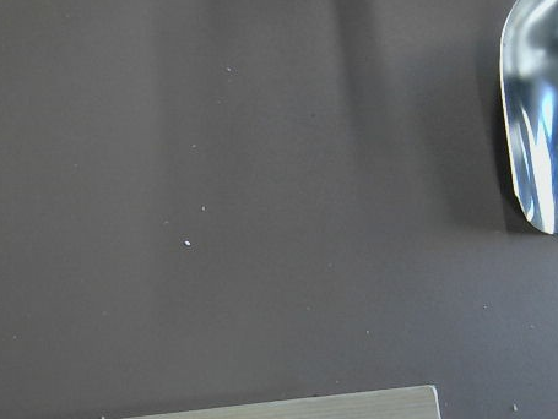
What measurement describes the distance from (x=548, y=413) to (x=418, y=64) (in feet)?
0.726

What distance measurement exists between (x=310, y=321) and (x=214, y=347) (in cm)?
5.8

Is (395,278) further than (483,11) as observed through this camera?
No

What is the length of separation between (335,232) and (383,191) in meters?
0.038

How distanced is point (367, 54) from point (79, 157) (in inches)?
7.81

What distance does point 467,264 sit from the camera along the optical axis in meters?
0.325

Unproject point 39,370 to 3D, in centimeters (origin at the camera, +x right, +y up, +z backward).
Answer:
(-14.1, -9.5, -33.2)

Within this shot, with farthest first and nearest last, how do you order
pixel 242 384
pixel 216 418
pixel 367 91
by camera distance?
1. pixel 367 91
2. pixel 242 384
3. pixel 216 418

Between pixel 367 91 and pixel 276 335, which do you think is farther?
pixel 367 91

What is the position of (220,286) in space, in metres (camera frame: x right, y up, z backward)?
(-0.035, -0.046, -0.336)

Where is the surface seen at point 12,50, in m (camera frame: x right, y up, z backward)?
(-0.184, 0.110, -0.402)

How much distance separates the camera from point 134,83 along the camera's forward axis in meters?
0.384

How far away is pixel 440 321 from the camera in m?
0.316

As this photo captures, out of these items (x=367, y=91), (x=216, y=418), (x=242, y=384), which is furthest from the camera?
(x=367, y=91)

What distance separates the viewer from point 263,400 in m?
0.313

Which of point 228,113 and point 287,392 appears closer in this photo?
point 287,392

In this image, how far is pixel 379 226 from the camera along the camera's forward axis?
13.27 inches

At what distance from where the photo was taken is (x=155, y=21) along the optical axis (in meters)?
0.397

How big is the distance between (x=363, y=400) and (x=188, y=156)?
18.3 cm

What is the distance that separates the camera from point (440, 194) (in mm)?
339

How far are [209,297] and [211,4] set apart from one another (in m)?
0.202

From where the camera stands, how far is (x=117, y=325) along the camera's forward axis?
13.21 inches

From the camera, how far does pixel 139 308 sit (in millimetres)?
337
